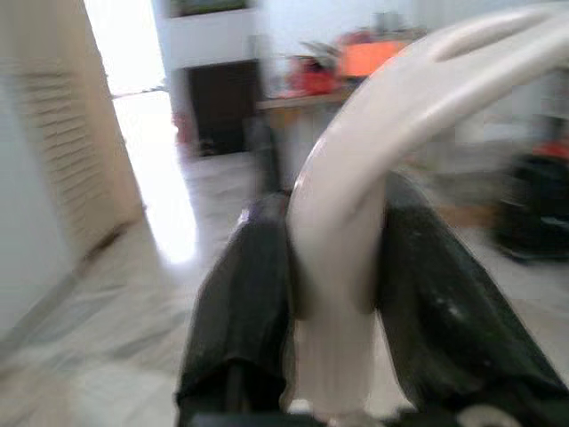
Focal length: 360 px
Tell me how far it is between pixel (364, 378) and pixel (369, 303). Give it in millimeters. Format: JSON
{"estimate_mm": 32}
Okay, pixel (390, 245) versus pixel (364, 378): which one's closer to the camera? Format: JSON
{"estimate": "pixel (390, 245)"}
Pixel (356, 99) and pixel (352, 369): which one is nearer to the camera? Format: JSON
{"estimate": "pixel (356, 99)"}
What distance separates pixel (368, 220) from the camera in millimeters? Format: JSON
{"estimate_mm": 66}
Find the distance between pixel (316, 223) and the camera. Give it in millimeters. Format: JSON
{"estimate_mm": 66}
